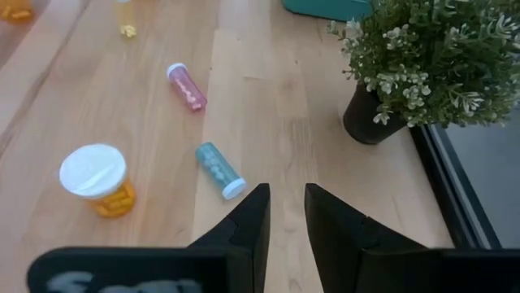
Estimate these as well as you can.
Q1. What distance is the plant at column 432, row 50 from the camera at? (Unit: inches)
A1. About 8.8 inches.

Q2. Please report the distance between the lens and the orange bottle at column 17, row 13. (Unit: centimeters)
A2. About 33.8 centimeters.

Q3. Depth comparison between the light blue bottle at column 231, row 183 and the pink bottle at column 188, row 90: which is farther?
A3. The pink bottle.

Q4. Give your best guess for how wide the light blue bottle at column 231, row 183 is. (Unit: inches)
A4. About 0.9 inches.

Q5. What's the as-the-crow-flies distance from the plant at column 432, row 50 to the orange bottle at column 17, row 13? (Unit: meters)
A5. About 0.484 meters.

